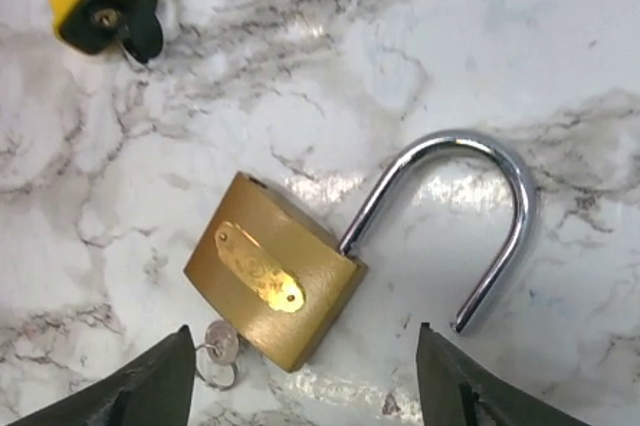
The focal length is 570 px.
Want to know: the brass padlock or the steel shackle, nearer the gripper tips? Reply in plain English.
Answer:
Go with the brass padlock.
